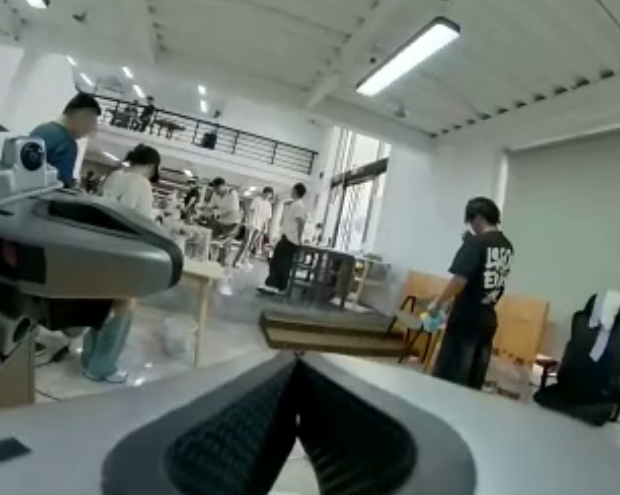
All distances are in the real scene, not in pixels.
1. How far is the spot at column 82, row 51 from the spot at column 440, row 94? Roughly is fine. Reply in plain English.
That's roughly 4.0 m.
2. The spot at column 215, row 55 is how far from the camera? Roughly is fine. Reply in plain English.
It's about 2.9 m away.
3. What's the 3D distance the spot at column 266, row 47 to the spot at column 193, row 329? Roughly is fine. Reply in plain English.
Roughly 2.7 m in a straight line.
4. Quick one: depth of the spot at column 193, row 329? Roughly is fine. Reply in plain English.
It's roughly 2.5 m from the lens.
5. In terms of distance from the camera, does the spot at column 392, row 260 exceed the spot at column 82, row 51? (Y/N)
Y
